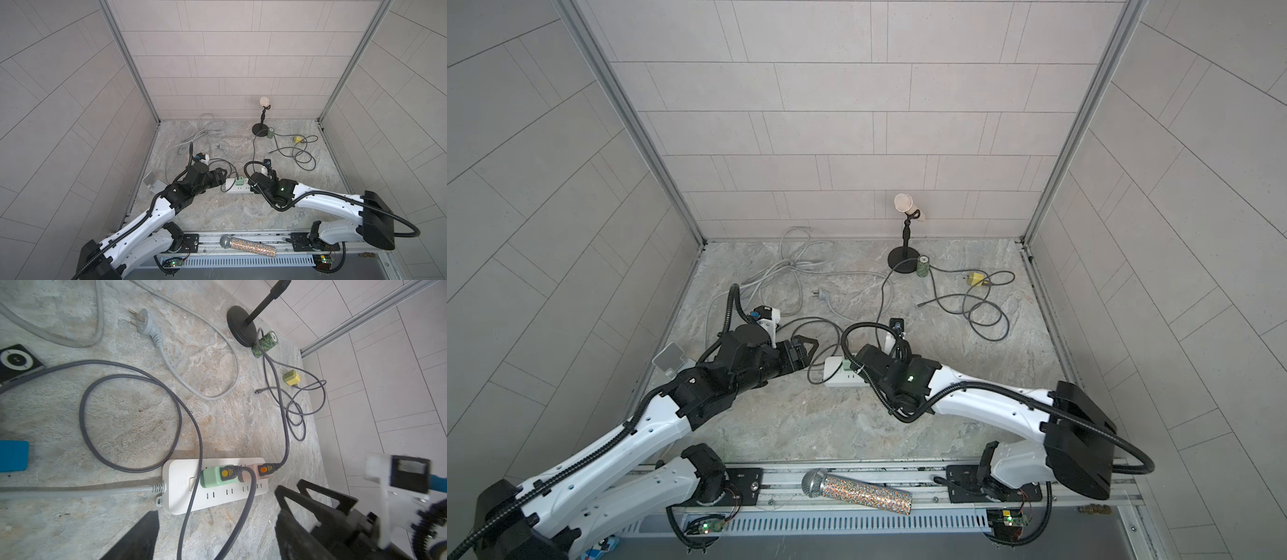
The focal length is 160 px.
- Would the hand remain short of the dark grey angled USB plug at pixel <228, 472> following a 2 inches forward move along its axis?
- Yep.
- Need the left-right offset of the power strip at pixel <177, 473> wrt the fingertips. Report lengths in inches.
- 2.3 inches to the left or so.
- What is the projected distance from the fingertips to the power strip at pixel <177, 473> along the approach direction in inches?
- Roughly 4.4 inches ahead of the tips.
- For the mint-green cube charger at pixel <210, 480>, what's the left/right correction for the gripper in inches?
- Probably 0.4 inches to the left.
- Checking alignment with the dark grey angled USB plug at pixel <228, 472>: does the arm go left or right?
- Should be right.
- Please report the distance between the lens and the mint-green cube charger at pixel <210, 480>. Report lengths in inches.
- Roughly 8.9 inches from the viewpoint.
